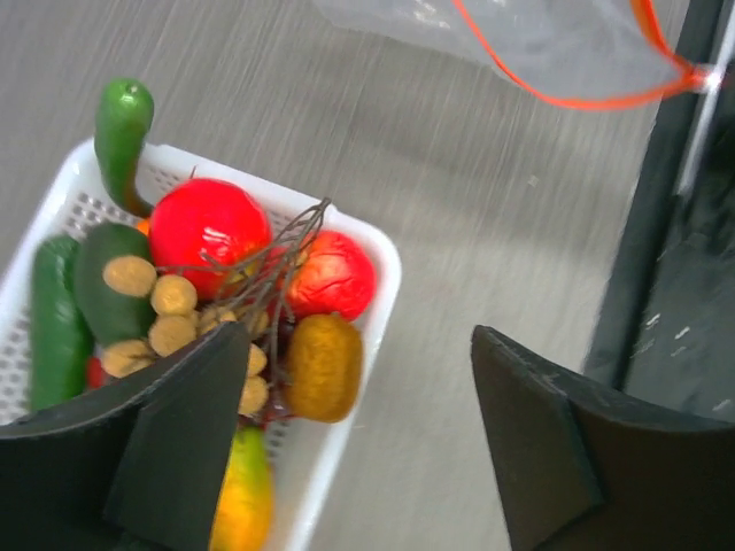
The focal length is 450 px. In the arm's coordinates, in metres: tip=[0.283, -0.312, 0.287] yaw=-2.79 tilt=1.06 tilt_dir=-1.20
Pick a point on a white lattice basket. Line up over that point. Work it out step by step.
White lattice basket: pixel (385, 260)
Where the gripper would land: (366, 345)
Error right in the picture ≈ 0.013 m
Error up in the picture ≈ 0.060 m
Picture right, in the arm's axes = (cos(yaw), sin(yaw)) = (cos(-2.79), sin(-2.79)) = (-0.939, -0.344)
Picture up, in the arm's axes = (-sin(yaw), cos(yaw)) = (0.344, -0.939)
Move = error right × picture right + error up × picture up = 0.013 × (-0.939, -0.344) + 0.060 × (0.344, -0.939) = (0.008, -0.061) m
New position = tip + move = (0.283, -0.312) + (0.008, -0.061) = (0.291, -0.373) m
Length of the move = √(0.008² + (-0.061)²) = 0.062 m
Already lined up (within 0.02 m)? 0.062 ≥ 0.02, so no
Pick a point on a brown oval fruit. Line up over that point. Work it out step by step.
Brown oval fruit: pixel (322, 365)
Where the gripper would land: (366, 345)
Error right in the picture ≈ -0.025 m
Error up in the picture ≈ -0.012 m
Picture right, in the arm's axes = (cos(yaw), sin(yaw)) = (cos(-2.79), sin(-2.79)) = (-0.939, -0.344)
Picture up, in the arm's axes = (-sin(yaw), cos(yaw)) = (0.344, -0.939)
Move = error right × picture right + error up × picture up = -0.025 × (-0.939, -0.344) + (-0.012) × (0.344, -0.939) = (0.019, 0.020) m
New position = tip + move = (0.283, -0.312) + (0.019, 0.020) = (0.302, -0.292) m
Length of the move = √(0.019² + 0.020²) = 0.028 m
Already lined up (within 0.02 m)? 0.028 ≥ 0.02, so no
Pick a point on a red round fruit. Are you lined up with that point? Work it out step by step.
Red round fruit: pixel (211, 224)
Where the gripper would land: (366, 345)
Error right in the picture ≈ -0.095 m
Error up in the picture ≈ 0.073 m
Picture right, in the arm's axes = (cos(yaw), sin(yaw)) = (cos(-2.79), sin(-2.79)) = (-0.939, -0.344)
Picture up, in the arm's axes = (-sin(yaw), cos(yaw)) = (0.344, -0.939)
Move = error right × picture right + error up × picture up = -0.095 × (-0.939, -0.344) + 0.073 × (0.344, -0.939) = (0.114, -0.036) m
New position = tip + move = (0.283, -0.312) + (0.114, -0.036) = (0.397, -0.348) m
Length of the move = √(0.114² + (-0.036)²) = 0.120 m
Lined up (within 0.02 m)? 0.120 ≥ 0.02, so no
